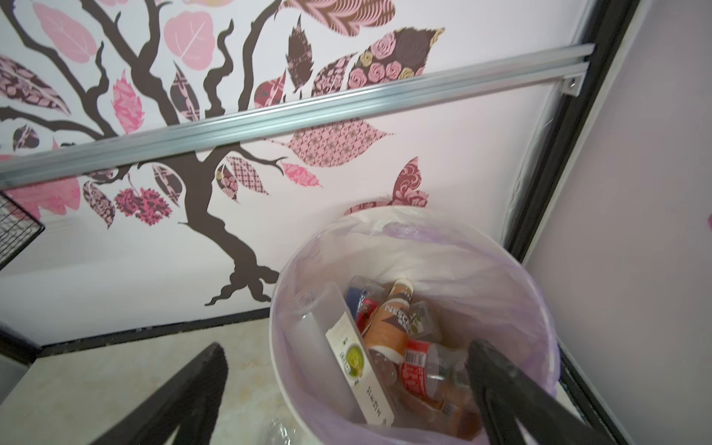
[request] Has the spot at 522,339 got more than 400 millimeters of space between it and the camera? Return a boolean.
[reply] False
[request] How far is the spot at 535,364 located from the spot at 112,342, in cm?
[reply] 84.4 centimeters
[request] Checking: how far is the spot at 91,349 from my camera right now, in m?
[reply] 0.593 meters
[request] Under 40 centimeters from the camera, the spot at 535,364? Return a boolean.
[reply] True
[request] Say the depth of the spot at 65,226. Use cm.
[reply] 45.4 centimeters
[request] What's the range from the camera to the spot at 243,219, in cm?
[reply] 49.1 centimeters
